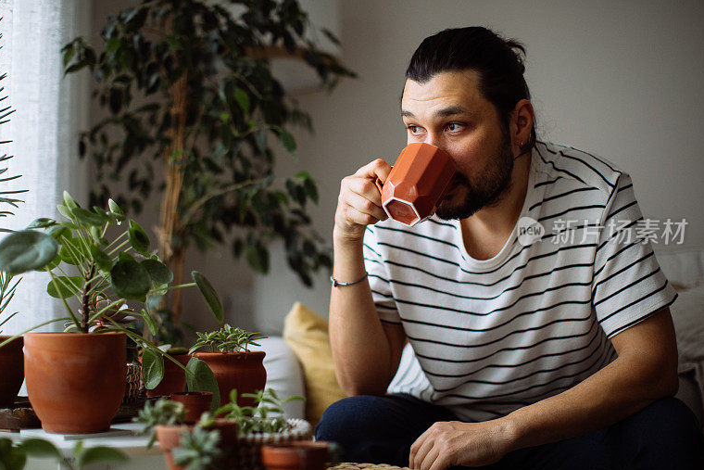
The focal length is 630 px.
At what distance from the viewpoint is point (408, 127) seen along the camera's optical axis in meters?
1.11

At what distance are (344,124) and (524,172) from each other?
4.38 feet

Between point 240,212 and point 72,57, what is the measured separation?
70 centimetres

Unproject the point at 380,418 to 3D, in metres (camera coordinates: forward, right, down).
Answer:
(1.07, 0.05, 0.31)

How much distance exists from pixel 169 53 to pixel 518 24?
1.21 meters

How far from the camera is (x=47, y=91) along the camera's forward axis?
1.44 metres

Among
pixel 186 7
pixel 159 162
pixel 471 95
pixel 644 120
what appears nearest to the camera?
pixel 471 95

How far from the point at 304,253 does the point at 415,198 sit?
47.5 inches

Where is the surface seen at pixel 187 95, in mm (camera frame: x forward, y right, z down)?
(1962, -513, -434)

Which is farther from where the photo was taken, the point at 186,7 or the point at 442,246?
the point at 186,7

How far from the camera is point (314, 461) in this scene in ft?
1.59

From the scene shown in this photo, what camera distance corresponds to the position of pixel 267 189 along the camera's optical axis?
2.19 meters

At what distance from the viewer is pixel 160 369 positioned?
763 mm

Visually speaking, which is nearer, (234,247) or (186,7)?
(186,7)

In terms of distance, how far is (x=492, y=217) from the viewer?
1209 millimetres

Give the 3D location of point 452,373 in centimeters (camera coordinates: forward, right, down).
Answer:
(118, 19, 26)

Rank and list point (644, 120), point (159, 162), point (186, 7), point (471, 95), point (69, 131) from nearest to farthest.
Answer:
point (471, 95), point (69, 131), point (186, 7), point (644, 120), point (159, 162)

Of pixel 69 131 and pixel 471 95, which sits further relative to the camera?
pixel 69 131

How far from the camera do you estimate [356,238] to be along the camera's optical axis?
109 centimetres

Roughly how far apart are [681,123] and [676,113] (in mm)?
37

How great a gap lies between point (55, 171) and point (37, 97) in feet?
0.55

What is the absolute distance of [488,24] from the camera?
2.25 m

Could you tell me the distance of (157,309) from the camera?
181cm
